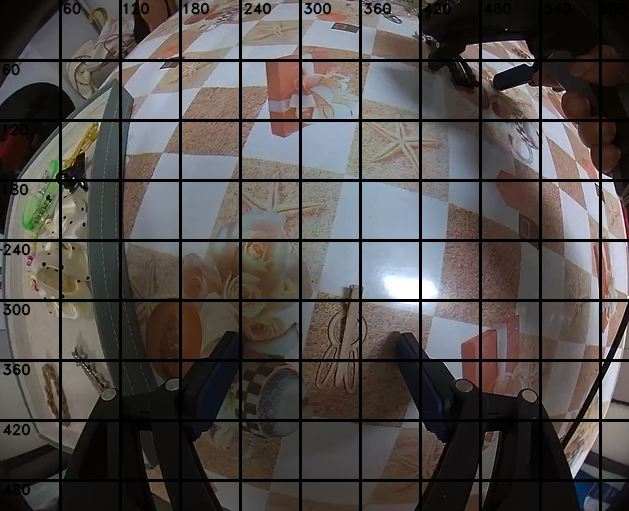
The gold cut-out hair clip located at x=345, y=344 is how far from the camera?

11.6 cm

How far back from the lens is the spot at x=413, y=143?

13.7 cm

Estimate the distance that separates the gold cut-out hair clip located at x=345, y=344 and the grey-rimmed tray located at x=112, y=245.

15.0 cm

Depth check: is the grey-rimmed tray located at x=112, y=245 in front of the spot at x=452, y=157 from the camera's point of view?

yes

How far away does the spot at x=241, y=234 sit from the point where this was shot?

12.8 cm

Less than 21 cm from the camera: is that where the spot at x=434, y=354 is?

yes

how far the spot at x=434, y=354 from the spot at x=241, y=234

12.3 cm

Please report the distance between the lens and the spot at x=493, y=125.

14.2 cm

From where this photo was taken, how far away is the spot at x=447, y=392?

6.4 cm

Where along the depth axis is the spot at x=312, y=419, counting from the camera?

10.9 cm

